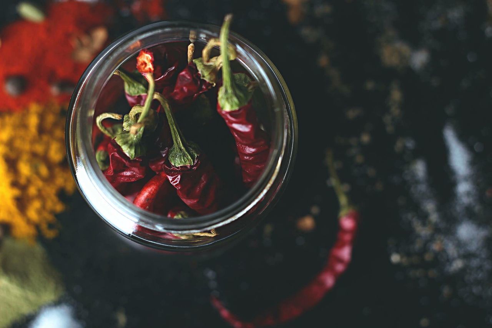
I need to know: is the curved chili pepper seen at (x=318, y=281) nearer the camera than the dried red chili pepper seen at (x=242, y=115) is? Return a boolean.

False

How far does the jar rim lie from the point of view of this shot? [centimetres]

As far as I can tell, the jar rim is 18.0cm from the camera.

From the camera, how far is the glass jar? [centimetres]

From where the picture was taken, the glass jar is about 18.1cm away.

